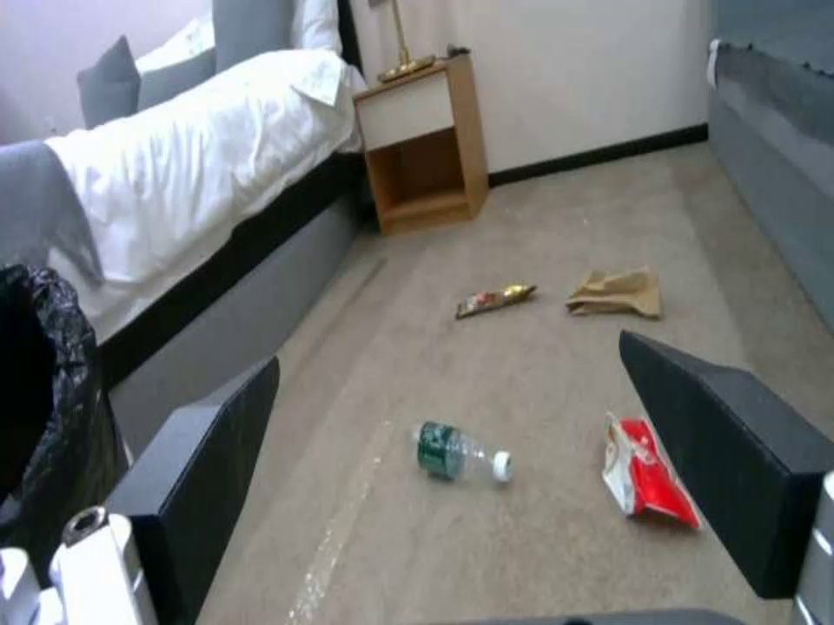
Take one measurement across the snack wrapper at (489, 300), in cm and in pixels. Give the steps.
Real size ≈ 19.7 cm
Opposite edges: (457, 309), (536, 287)
Size in pixels = √((536 - 457)² + (309 - 287)²) = 82 px
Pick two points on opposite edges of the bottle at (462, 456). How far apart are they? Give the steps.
Real size ≈ 15.7 cm
Opposite edges: (413, 442), (512, 471)
Size in pixels = √((512 - 413)² + (471 - 442)²) = 103 px
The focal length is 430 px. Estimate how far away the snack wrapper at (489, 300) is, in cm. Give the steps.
Distance from the camera = focal length · real size / size in pixels = 430 · 19.7 / 82 = 103.3 cm
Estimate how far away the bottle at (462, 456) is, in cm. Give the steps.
Distance from the camera = focal length · real size / size in pixels = 430 · 15.7 / 103 = 65.5 cm
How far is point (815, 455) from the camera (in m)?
0.075
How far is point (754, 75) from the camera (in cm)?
86.8
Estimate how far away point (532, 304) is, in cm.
102.9
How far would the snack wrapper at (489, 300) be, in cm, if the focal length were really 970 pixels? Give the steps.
Distance from the camera = focal length · real size / size in pixels = 970 · 19.7 / 82 = 233.0 cm
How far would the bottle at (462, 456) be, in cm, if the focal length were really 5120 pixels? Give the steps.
Distance from the camera = focal length · real size / size in pixels = 5120 · 15.7 / 103 = 780.4 cm
